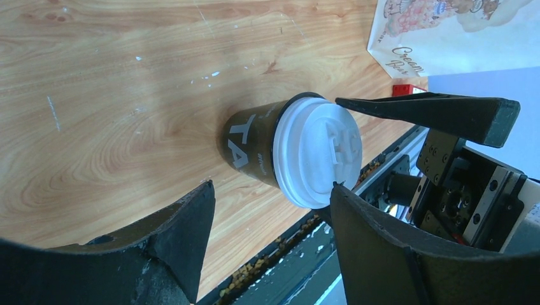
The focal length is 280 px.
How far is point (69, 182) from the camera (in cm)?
19.4
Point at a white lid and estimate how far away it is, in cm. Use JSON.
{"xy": [318, 143], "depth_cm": 20.8}
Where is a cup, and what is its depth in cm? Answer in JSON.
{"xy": [289, 144], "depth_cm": 19.6}
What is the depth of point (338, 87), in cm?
40.9
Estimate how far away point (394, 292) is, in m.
0.071
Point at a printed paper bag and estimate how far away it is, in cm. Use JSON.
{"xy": [437, 37], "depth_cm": 38.2}
